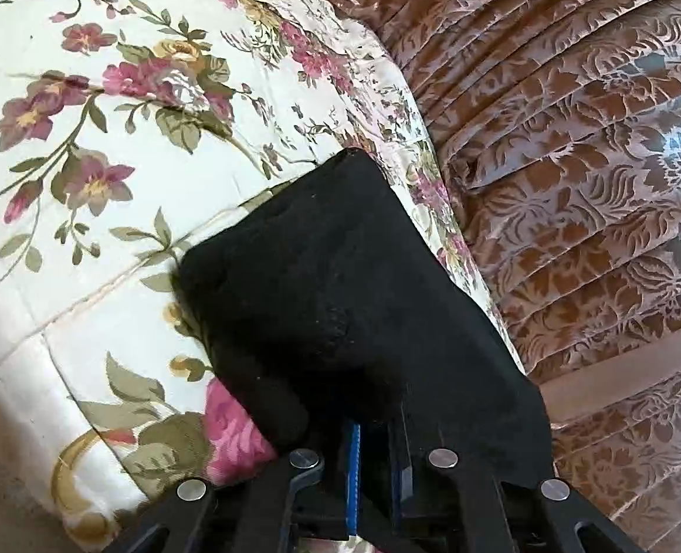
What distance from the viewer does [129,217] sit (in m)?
0.080

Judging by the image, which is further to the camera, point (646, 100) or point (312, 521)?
point (646, 100)

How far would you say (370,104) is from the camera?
41.6 centimetres

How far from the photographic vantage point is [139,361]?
72mm

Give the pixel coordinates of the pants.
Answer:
(326, 289)

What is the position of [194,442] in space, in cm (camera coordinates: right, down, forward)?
(-3.6, 3.9, 7.5)

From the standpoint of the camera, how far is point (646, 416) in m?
0.537

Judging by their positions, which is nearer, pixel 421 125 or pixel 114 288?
pixel 114 288

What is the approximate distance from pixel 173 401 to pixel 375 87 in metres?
0.500

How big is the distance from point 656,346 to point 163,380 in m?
0.765

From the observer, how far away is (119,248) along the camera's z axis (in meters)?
0.075

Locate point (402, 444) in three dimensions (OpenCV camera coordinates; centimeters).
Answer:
(1.5, 4.3, 8.4)

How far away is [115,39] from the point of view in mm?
86

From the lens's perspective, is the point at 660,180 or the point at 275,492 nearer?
the point at 275,492

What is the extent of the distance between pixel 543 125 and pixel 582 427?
0.667 m

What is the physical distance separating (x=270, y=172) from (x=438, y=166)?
0.482 m

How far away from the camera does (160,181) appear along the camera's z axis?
0.091 meters

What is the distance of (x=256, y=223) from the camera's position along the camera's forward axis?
116 mm

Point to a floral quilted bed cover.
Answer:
[79,142]
